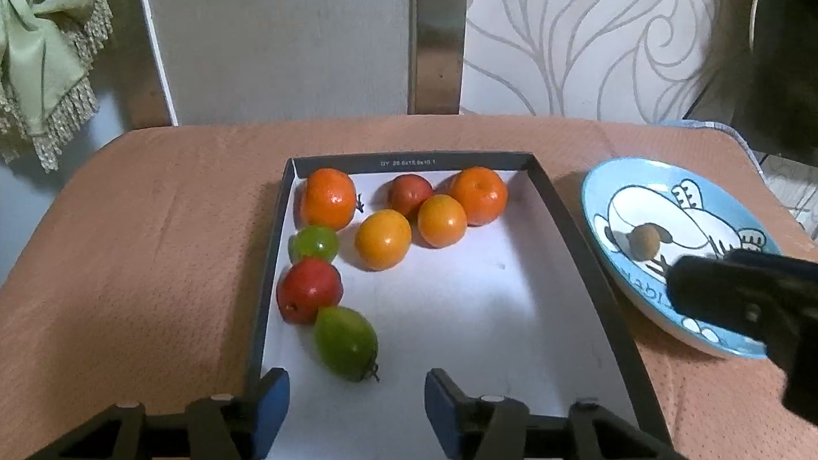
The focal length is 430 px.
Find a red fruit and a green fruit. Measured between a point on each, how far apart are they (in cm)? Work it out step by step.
Red fruit: at (309, 290), depth: about 22.0 cm
Green fruit: at (346, 342), depth: about 20.1 cm
Gap in the image plane: about 3.1 cm
Depth gap = 22.0 - 20.1 = 1.9 cm
Straight-line distance = sqrt(gap in the image plane^2 + depth gap^2) = sqrt(3.1^2 + 1.9^2) = 3.6 cm
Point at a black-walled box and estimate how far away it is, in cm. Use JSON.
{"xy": [566, 217], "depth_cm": 24.0}
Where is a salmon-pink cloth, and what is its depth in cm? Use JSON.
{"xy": [141, 275], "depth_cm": 27.1}
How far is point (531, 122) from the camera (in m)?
0.406
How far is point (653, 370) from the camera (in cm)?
20.3
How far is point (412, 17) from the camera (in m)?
0.386
